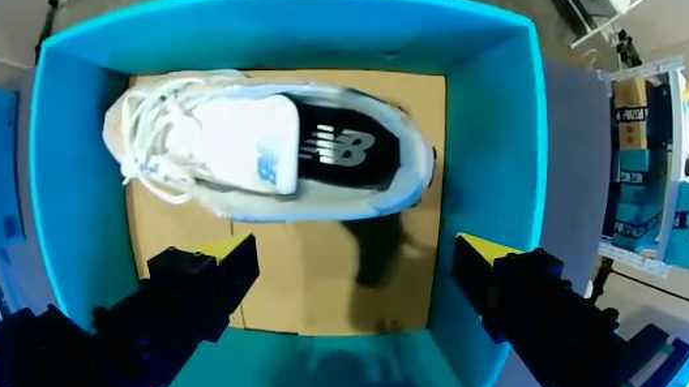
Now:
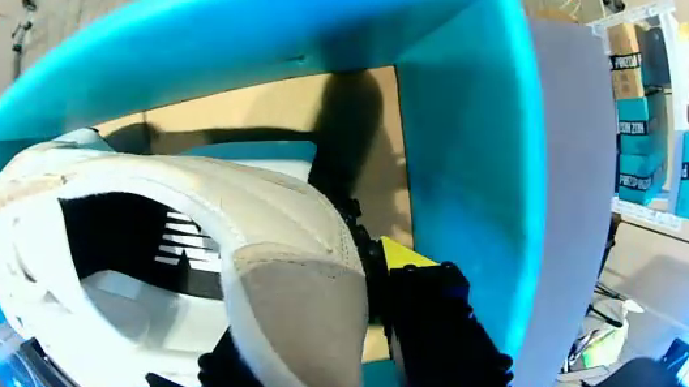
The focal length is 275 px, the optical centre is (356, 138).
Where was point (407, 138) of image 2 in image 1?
[449, 136]
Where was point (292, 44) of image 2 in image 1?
[398, 44]
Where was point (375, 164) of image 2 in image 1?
hidden
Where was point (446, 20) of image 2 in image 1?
[495, 47]
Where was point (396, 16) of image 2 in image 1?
[468, 39]
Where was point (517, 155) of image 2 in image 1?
[531, 124]
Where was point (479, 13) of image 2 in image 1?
[516, 45]
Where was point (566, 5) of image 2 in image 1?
[585, 57]
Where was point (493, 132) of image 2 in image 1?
[518, 113]
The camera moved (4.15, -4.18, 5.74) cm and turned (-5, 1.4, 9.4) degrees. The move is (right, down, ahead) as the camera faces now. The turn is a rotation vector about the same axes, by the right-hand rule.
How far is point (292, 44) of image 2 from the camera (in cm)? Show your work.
Match in image 1: (398, 44)
Lens distortion: small
With the camera's turn undone = (398, 44) rotated by (5, -1.4, -9.4) degrees = (374, 11)
Parallax in x = 374 − 292 = 82 px
Pixels from centre = 374 − 356 = 18 px
Depth = (focal length × move right − pixels from centre × move ahead) / parallax = (275 × 4.15 − 18 × 5.74) / 82 = (1141.25 − 103.32) / 82 = 1037.93 / 82 = 12.7 cm
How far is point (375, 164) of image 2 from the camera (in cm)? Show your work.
Match in image 1: hidden, so can't triangulate
Depth by eye ≈ 20.5 cm
